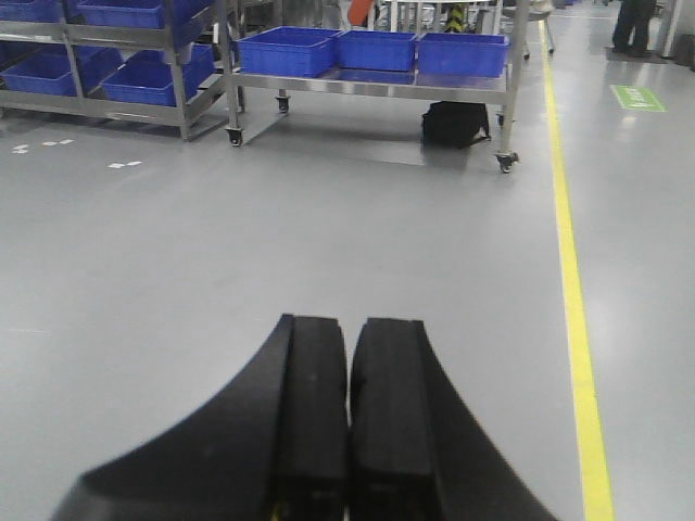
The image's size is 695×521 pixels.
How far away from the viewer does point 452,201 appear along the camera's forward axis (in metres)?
2.274

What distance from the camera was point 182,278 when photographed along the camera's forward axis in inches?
69.38

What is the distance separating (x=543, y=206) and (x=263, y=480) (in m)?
2.346

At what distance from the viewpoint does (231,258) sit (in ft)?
6.142

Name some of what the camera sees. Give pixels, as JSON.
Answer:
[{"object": "person", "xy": [630, 23]}]

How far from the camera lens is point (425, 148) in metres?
2.837

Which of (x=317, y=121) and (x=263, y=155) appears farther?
(x=317, y=121)

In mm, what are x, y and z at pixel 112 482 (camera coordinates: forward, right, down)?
(63, -26, 29)

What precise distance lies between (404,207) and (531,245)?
0.527 metres

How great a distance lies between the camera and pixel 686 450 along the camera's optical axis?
1169 millimetres

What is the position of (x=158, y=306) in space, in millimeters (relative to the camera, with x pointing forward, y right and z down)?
(1628, -542, 211)

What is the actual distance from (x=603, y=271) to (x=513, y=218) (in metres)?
0.426

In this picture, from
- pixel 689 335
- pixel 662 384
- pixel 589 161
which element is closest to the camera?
pixel 662 384

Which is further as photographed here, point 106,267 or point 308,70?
point 308,70

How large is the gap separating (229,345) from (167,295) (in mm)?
339

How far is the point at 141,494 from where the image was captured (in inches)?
2.43

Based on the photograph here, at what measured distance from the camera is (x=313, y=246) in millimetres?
1937

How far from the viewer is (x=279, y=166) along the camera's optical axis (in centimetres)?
262.0
